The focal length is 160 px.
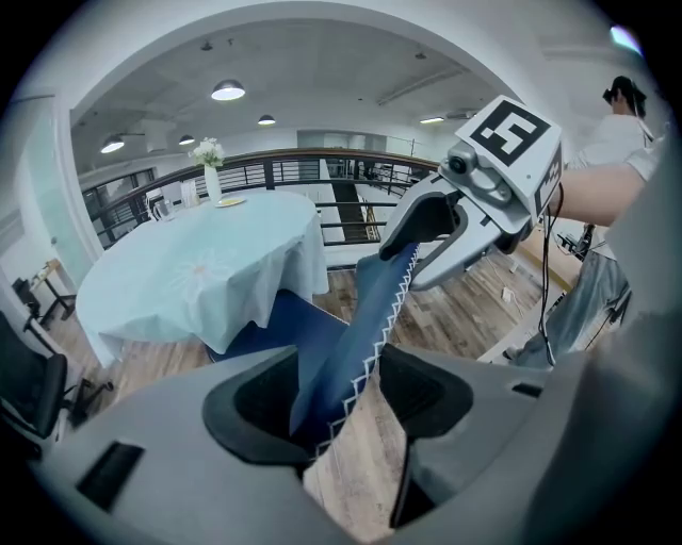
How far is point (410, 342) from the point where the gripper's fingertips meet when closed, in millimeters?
1023

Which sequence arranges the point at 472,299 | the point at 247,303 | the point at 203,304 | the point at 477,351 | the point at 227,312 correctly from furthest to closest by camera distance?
the point at 472,299 > the point at 477,351 > the point at 247,303 > the point at 227,312 > the point at 203,304

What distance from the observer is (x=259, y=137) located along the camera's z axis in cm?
398.5

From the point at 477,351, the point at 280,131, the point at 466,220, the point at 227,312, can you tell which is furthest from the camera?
the point at 280,131

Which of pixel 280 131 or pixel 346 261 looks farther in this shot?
pixel 280 131

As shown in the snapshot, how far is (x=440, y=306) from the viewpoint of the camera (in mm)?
1168

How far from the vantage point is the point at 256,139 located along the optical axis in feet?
13.084

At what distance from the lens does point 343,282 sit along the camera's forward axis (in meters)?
1.353

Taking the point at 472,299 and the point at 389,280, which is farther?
the point at 472,299

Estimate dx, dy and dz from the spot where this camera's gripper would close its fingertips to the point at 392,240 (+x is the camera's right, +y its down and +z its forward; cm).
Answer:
(5.0, -8.7, 5.8)

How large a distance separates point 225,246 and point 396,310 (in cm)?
36.9

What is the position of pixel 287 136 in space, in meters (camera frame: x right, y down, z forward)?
(-1.704, -4.422, 4.249)

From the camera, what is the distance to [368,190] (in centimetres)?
530.6

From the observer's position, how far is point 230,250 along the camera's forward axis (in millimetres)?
301

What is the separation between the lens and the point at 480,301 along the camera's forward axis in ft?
3.926

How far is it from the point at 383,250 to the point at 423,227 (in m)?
0.063

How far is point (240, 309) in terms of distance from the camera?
0.273m

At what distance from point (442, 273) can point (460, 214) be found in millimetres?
60

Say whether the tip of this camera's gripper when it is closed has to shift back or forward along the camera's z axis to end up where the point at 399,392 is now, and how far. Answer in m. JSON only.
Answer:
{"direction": "back", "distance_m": 0.037}

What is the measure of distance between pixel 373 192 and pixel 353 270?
4.495 metres

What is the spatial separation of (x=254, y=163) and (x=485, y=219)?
1276mm

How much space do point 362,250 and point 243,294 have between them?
1.335m

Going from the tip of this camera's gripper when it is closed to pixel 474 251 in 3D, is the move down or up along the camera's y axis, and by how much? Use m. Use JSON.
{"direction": "up", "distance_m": 0.069}

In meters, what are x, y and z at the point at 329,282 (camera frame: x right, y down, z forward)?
(-0.077, 0.103, 1.346)

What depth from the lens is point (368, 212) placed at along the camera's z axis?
5.497 meters

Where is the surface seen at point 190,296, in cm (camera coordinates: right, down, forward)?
(-23.6, 4.1, 20.0)
